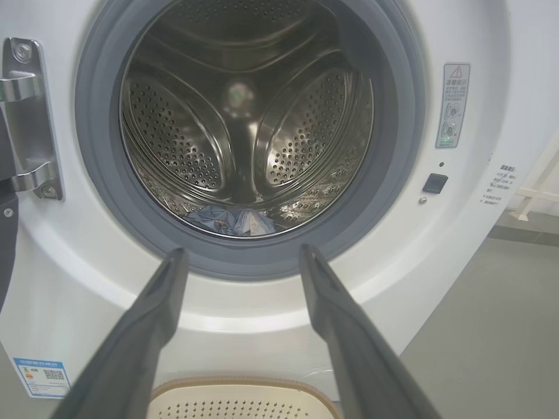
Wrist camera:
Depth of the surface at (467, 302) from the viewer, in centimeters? 86.9 centimeters
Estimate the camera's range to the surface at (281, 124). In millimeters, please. 565 millimeters
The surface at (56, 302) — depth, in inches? 11.6 inches
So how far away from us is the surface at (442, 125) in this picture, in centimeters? 28.3 centimeters
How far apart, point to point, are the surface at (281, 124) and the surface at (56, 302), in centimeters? 45.9 centimeters
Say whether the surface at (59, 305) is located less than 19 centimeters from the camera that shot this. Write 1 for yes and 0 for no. 0
